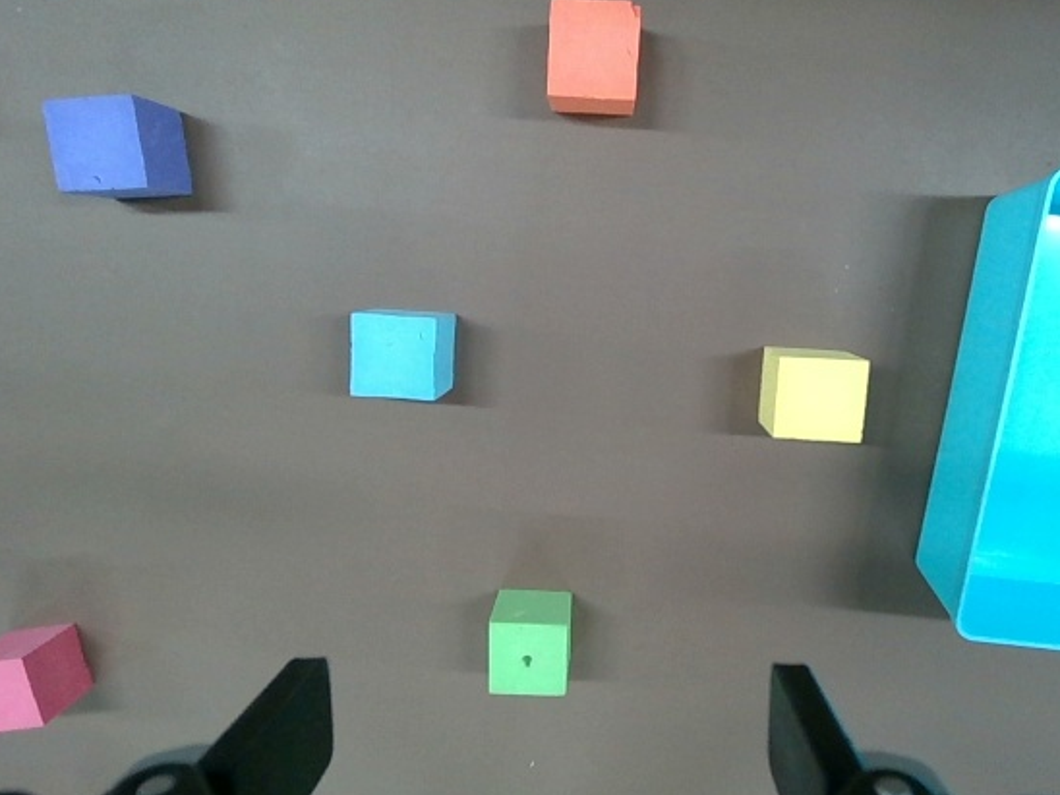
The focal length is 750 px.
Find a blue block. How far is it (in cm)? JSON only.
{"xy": [118, 144], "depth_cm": 50.5}
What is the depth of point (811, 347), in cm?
58.4
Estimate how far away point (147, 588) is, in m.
0.630
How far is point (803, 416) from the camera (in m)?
0.530
